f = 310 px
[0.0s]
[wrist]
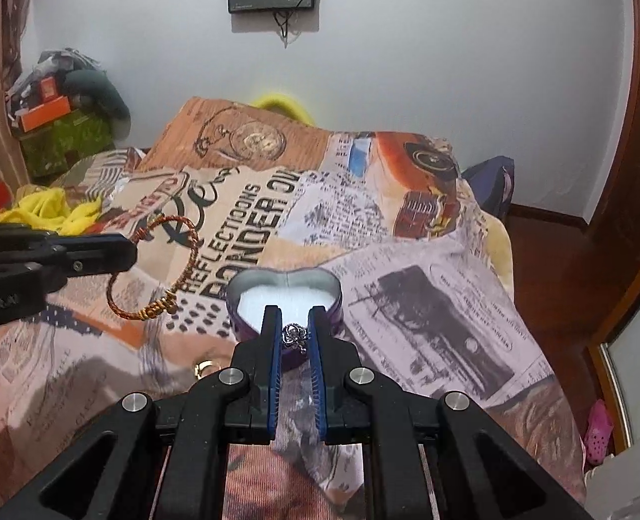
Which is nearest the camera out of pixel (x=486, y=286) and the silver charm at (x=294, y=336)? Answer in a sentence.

That would be the silver charm at (x=294, y=336).

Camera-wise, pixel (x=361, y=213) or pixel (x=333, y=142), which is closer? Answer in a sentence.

Pretty sure it's pixel (x=361, y=213).

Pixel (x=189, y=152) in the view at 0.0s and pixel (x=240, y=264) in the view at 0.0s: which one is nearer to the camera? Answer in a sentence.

Pixel (x=240, y=264) in the view at 0.0s sits closer.

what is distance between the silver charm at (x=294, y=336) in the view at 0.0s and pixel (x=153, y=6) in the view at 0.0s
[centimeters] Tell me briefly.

Around 176.6 centimeters, point to point.

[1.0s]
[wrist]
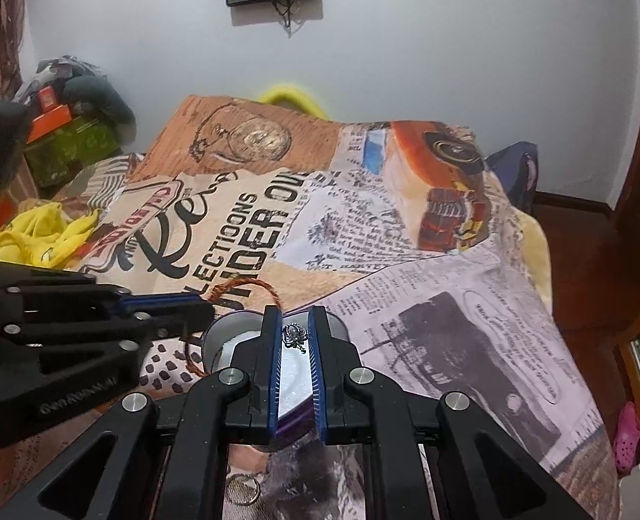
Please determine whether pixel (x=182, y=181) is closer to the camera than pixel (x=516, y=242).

nope

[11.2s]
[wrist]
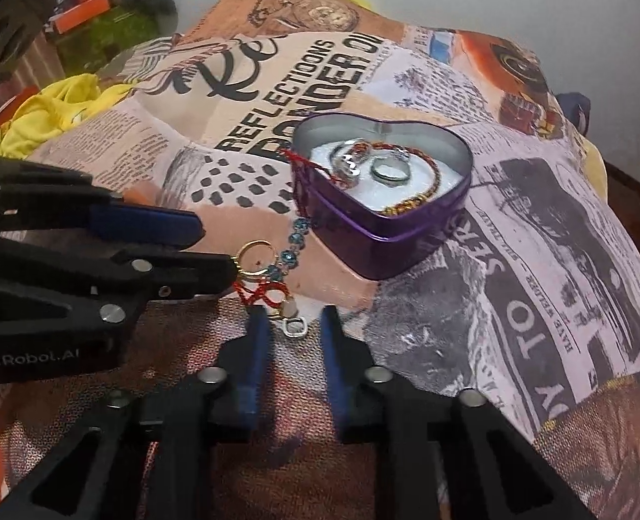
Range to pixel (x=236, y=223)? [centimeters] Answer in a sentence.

It's 15.7 centimeters away.

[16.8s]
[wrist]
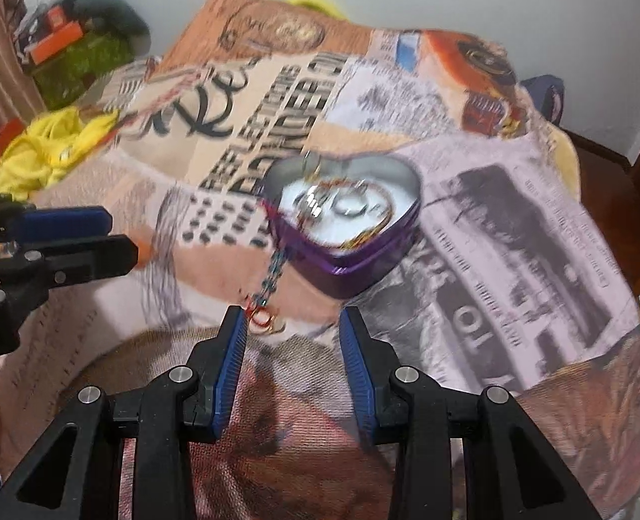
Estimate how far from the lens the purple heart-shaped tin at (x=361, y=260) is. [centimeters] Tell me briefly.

Around 15.2 centimeters.

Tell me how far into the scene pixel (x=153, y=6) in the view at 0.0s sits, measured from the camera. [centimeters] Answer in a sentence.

The depth is 100.0 centimeters.

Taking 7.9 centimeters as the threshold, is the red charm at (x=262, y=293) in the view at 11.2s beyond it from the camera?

yep

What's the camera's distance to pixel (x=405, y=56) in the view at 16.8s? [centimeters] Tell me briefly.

Estimated at 53.3 centimeters.

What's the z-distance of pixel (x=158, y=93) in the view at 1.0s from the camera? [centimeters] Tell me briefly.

About 129.3 centimeters.

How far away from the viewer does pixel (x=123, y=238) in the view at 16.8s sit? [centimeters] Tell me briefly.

Estimated at 11.1 centimeters.

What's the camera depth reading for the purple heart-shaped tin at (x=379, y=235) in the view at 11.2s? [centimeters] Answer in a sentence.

The purple heart-shaped tin at (x=379, y=235) in the view at 11.2s sits about 11.9 centimeters away.

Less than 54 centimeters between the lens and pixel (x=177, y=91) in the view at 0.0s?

nope

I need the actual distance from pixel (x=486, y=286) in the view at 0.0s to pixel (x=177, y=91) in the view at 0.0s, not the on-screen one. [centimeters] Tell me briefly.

Best guess: 164.4 centimeters.

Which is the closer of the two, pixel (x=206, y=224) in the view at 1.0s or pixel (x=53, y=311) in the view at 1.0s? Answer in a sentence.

Pixel (x=53, y=311) in the view at 1.0s sits closer.

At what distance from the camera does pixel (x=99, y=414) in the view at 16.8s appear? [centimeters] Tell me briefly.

About 5.5 centimeters from the camera.

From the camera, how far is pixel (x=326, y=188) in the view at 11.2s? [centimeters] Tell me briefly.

Maybe 13.0 centimeters.

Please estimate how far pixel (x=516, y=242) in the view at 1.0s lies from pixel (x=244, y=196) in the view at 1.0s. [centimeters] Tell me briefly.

approx 40.3 centimeters

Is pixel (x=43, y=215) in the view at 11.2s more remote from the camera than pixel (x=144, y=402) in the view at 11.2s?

yep

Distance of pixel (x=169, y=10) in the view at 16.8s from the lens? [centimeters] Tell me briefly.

Estimated at 104.7 centimeters.

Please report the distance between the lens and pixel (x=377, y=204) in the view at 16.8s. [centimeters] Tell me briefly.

Close to 18.4 centimeters.

